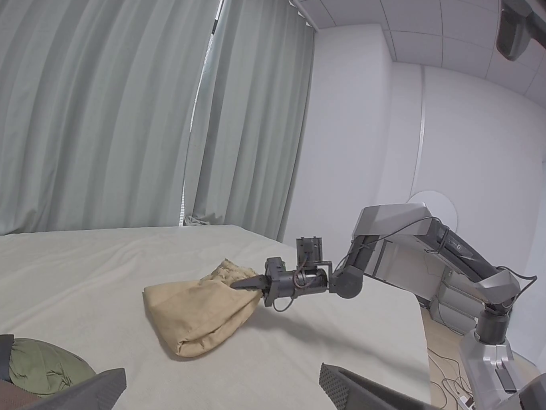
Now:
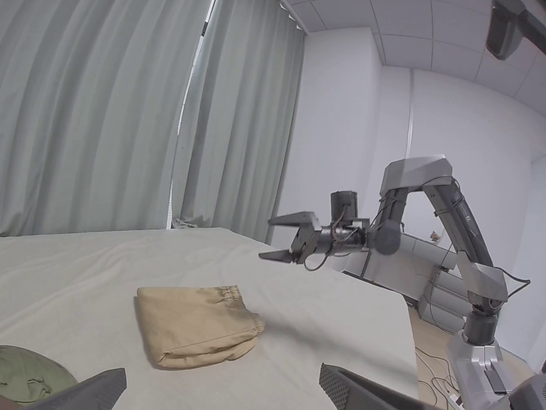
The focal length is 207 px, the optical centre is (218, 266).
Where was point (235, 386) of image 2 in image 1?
[252, 380]
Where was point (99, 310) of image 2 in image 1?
[116, 304]
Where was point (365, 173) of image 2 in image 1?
[377, 171]
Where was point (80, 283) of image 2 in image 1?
[97, 278]
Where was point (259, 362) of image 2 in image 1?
[275, 357]
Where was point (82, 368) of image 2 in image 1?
[101, 360]
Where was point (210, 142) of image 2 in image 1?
[222, 140]
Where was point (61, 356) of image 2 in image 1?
[79, 349]
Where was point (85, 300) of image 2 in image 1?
[102, 295]
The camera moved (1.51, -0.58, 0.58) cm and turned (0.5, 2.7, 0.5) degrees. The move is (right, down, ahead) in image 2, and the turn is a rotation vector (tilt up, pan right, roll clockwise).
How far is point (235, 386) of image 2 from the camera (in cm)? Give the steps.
In image 1: (252, 380)
Lens distortion: too large to triangulate
Depth by eye ~ 32.0 cm
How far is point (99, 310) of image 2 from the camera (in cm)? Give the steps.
In image 1: (116, 304)
Lens distortion: too large to triangulate
Depth by eye ~ 43.1 cm
